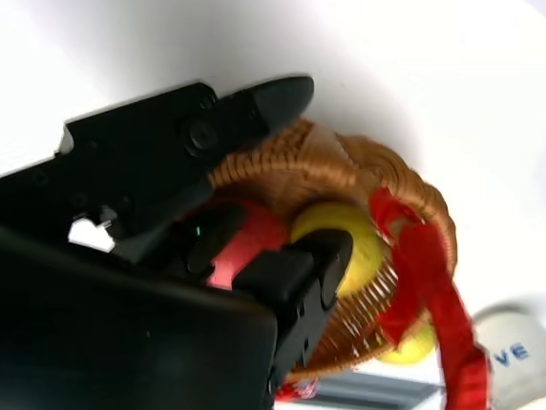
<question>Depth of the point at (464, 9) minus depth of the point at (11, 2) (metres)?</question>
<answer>0.032</answer>
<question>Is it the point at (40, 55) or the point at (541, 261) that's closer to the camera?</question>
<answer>point at (40, 55)</answer>
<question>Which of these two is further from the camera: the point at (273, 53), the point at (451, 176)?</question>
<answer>point at (451, 176)</answer>
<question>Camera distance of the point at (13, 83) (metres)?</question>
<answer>0.205</answer>
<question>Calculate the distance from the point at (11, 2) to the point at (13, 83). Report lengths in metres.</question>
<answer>0.041</answer>
